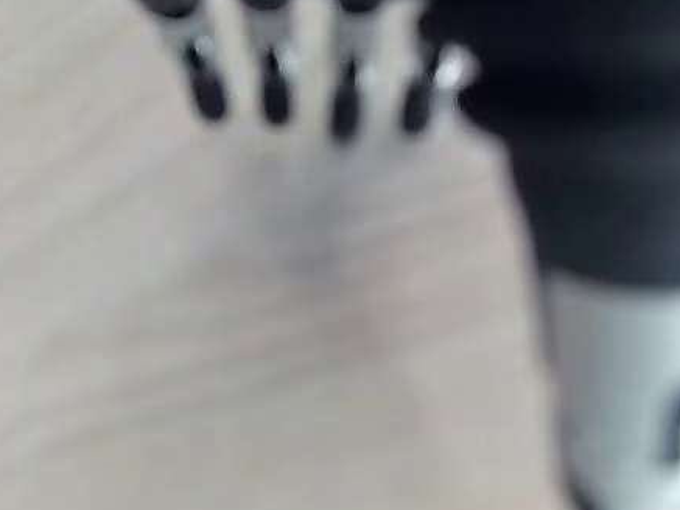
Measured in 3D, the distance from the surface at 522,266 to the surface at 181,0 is 0.14 meters.
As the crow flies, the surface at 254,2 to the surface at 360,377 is 0.14 meters.
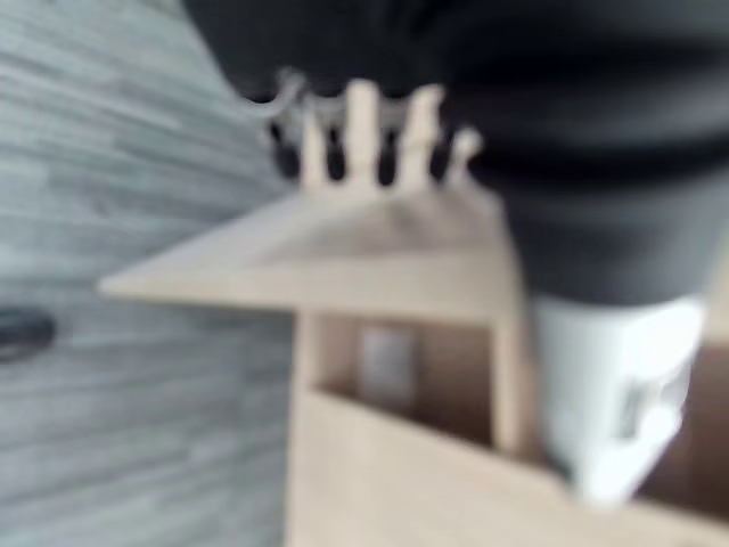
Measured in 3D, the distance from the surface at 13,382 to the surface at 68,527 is 0.25 meters.
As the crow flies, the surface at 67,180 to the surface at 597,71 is 0.66 meters.
